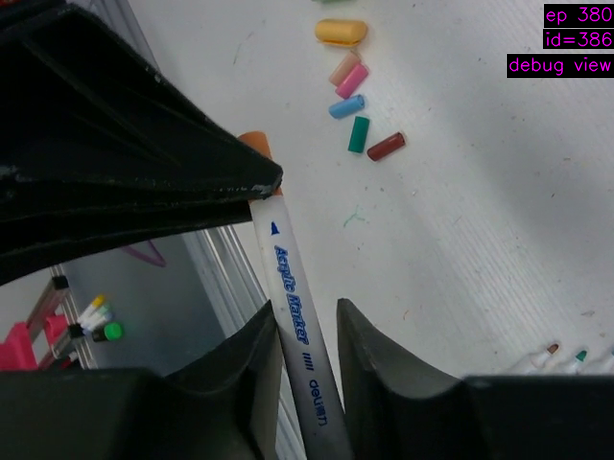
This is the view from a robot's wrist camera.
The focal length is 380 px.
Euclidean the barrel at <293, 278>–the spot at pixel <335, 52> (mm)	277
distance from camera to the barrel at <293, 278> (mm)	124
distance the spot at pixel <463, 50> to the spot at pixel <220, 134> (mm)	225
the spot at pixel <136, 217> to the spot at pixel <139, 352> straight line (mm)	592
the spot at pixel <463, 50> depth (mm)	270
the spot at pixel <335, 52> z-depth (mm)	335
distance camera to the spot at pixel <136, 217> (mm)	121
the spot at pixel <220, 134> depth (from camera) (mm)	125
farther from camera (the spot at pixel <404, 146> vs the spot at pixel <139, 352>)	spot at pixel <139, 352>
